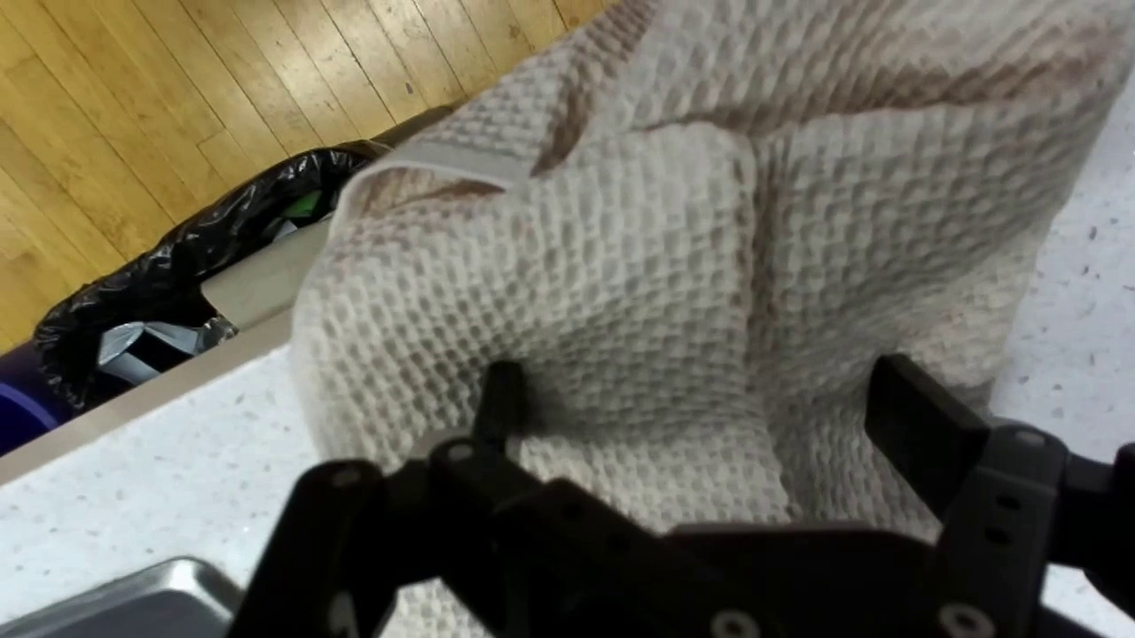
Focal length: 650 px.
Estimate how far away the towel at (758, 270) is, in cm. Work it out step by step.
Physical span ≈ 15.2 cm
Endpoints: (312, 270), (1032, 270)
Span in pixels = 1032 - 312 = 720 px
Distance from the camera = focal length · physical span / span in pixels = 650 · 15.2 / 720 = 13.7 cm
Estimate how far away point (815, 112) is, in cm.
12.1
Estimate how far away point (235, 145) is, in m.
1.03
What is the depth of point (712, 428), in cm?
14.7
